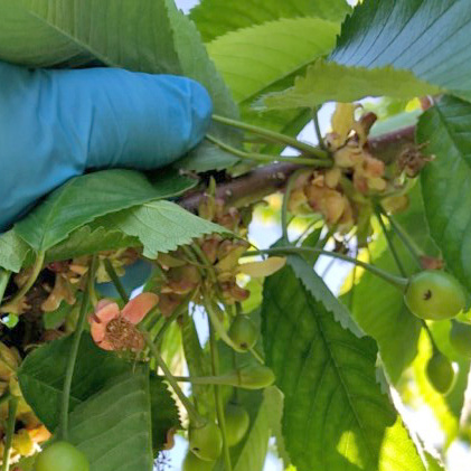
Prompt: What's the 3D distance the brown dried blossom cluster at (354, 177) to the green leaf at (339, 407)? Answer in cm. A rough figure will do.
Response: About 5 centimetres

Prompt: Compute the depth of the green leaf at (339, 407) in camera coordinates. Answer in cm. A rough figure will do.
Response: About 34 centimetres

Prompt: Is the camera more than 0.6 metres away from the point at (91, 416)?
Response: Nope

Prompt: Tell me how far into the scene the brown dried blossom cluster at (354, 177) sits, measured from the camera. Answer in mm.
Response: About 351 millimetres

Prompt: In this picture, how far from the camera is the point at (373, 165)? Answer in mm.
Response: About 347 millimetres

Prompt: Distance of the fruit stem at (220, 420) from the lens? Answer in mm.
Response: About 344 millimetres

